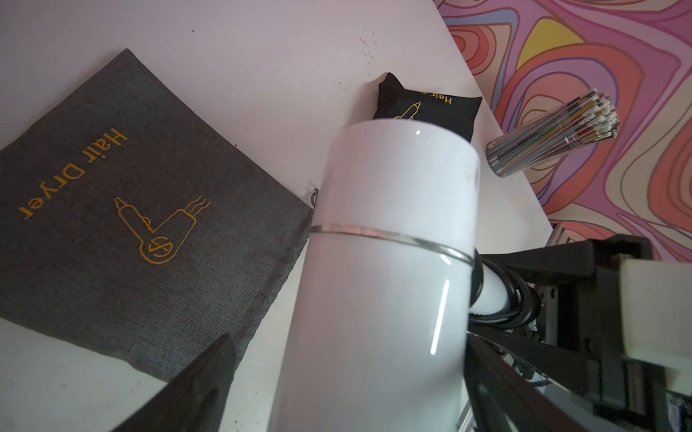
Pixel (226, 188) sits 266 mm from the camera.
Seen from the camera, pixel (214, 25) lies at a depth of 307 mm.
The estimated depth of pixel (335, 212) from the camera is 84 mm.
Taking depth into account, pixel (226, 188) and pixel (288, 122) are 119 mm apart.
The distance from the camera to pixel (288, 122) comes out to 325 mm.
The estimated depth of pixel (631, 91) from the camera is 469 mm.
Pixel (584, 120) has a depth from the camera of 403 mm.
